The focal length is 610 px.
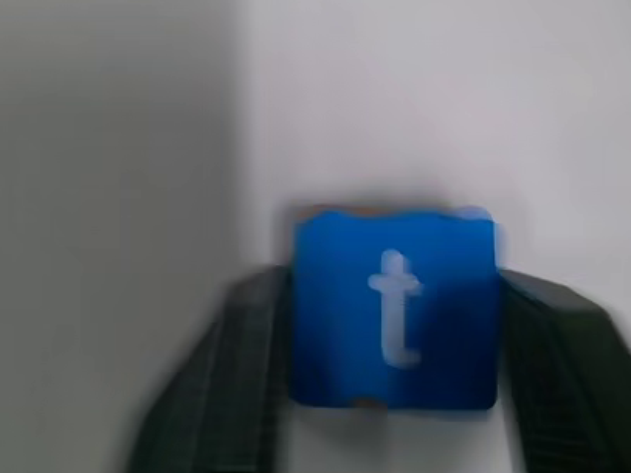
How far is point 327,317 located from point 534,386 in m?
0.03

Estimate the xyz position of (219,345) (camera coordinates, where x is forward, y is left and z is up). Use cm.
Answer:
(7.3, 1.2, -1.3)

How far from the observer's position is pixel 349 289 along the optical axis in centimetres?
9.5

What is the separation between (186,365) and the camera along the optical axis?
0.231 ft

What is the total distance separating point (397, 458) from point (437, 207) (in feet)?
0.15

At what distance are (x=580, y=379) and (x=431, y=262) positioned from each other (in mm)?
30

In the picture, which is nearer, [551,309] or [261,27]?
[551,309]

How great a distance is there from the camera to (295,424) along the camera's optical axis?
0.10 metres

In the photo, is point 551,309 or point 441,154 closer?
point 551,309

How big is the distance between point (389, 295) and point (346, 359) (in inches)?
0.46

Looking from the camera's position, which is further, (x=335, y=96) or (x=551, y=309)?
(x=335, y=96)

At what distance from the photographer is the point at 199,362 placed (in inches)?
2.78

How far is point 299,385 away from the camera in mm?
93

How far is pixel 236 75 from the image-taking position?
11.4 cm

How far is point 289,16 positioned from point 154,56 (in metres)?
0.03

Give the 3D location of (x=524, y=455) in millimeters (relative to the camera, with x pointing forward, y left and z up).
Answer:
(83, -28, -30)

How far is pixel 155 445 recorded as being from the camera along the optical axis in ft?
0.20

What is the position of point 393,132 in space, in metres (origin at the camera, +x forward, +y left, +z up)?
(0.113, -0.014, 0.019)

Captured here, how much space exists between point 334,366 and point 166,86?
0.06 m

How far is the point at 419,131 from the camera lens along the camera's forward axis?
0.372ft

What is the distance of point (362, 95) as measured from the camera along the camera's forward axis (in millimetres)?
114
